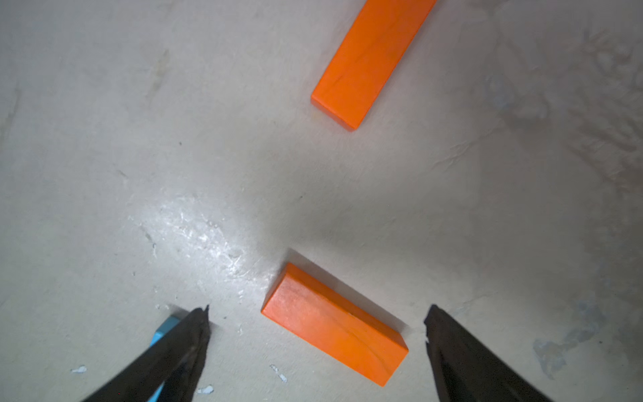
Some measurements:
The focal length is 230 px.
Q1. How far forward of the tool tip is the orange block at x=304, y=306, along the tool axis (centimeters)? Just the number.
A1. 2.9

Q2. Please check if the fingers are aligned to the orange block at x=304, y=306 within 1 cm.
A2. No

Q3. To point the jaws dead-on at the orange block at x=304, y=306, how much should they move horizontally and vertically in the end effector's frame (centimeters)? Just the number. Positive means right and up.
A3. -0.8, -2.3

